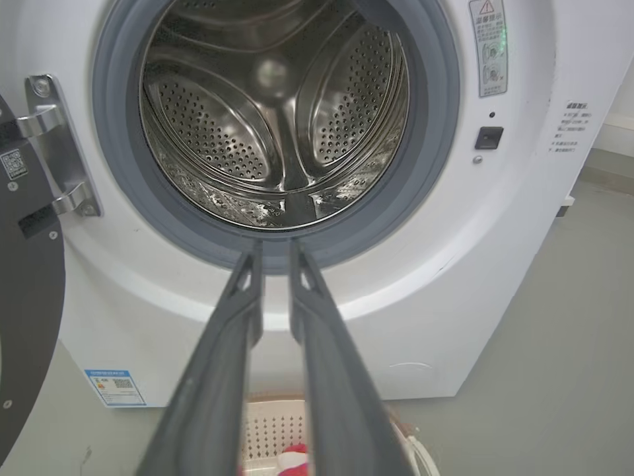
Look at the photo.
Prompt: The spot at pixel (x=367, y=154) is how far from the camera? Give it in centimetres. Return JSON.
Response: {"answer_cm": 75}

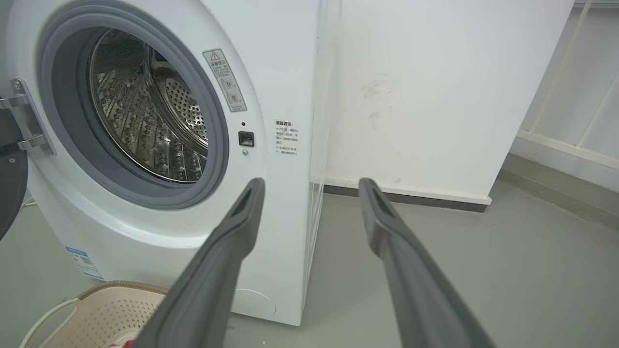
Prompt: The spot at pixel (x=251, y=219) is how far from the camera? Give it in centimetres. Return JSON.
Response: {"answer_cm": 9}

